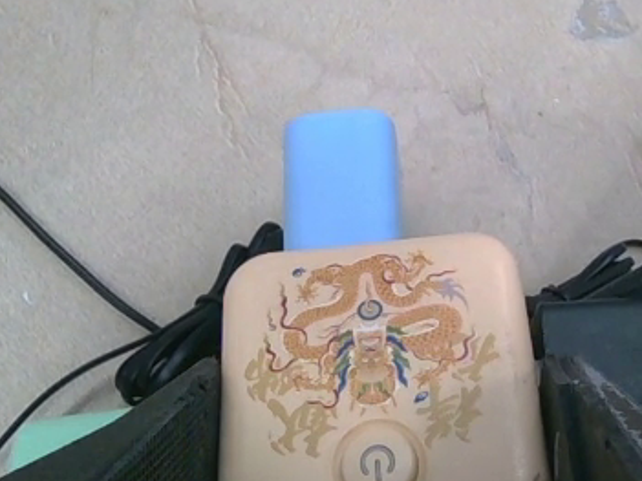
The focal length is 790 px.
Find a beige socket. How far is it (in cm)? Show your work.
Position in the image: (381, 454)
Edge pixels: (221, 426), (536, 394)
Span in pixels = √((536 − 221)² + (426 − 394)²) = 317 px
True span ≈ 5.4 cm
Depth = focal length × true span / span in pixels = 790 × 5.4 / 317 = 13.5 cm
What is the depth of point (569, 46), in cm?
29.7
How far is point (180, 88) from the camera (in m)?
0.228
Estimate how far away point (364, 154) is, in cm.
17.6
